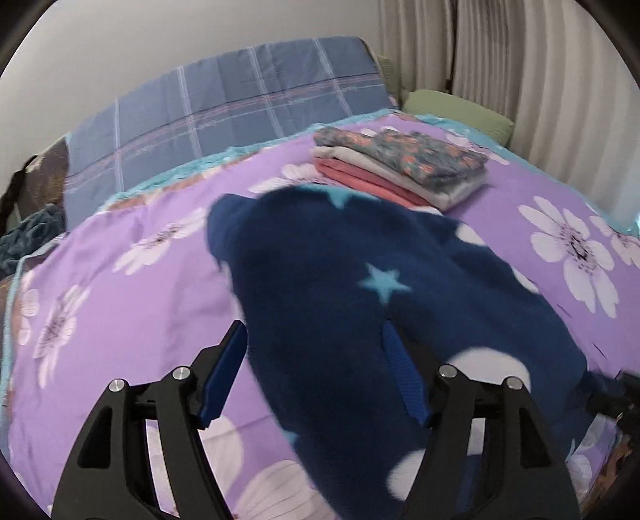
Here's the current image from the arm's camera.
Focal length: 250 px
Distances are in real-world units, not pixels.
How long would a straight line from point column 117, row 222 to point column 200, row 154 be? Round it. Answer: 14 in
Estimate depth: point column 244, row 394. Round it. Answer: 8 in
Check which of point column 200, row 154 and point column 117, row 222 is farther from the camera. Answer: point column 200, row 154
how far point column 142, row 299 from point column 302, row 119
Round it. Answer: 34 in
What distance separates point column 142, row 299 from the camera? Round it. Answer: 11 in
